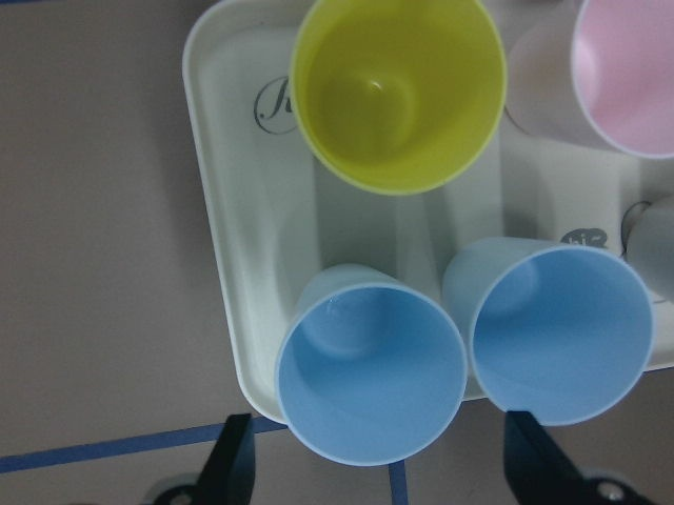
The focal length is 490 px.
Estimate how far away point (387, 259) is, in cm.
27.7
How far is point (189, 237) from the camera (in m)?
0.266
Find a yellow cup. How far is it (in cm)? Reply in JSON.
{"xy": [398, 89], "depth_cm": 24.6}
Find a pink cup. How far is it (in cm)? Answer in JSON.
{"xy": [626, 75], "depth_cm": 24.0}
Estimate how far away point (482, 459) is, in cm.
31.4
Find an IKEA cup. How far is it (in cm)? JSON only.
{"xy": [371, 377], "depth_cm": 25.1}
